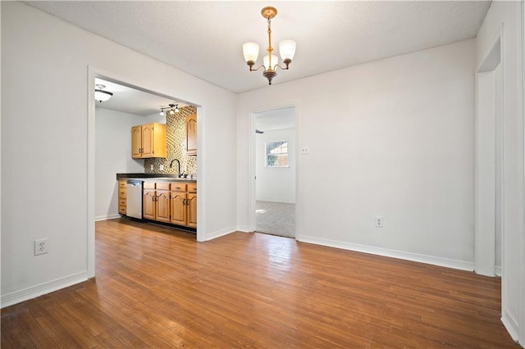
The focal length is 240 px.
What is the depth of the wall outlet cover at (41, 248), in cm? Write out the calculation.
Edges: (41, 238), (41, 255)
Actual span ~ 14.4 cm
Span in pixels = 255 - 238 = 17 px
Depth = focal length * actual span / span in pixels = 240 * 14.4 / 17 = 203.3 cm
